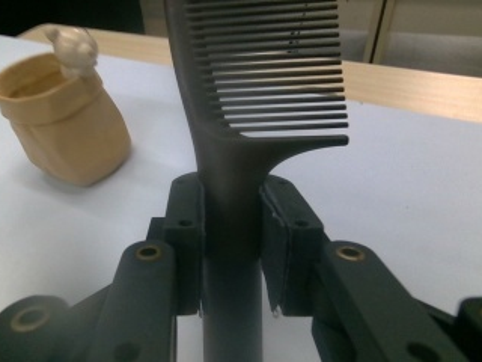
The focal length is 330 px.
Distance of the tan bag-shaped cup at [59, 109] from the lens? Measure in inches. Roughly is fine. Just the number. 8
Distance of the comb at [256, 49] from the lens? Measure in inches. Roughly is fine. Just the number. 3
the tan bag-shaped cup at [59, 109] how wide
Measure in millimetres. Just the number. 69
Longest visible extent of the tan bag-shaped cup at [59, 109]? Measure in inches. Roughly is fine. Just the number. 4
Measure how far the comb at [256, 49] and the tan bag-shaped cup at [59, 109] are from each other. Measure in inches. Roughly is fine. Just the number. 6
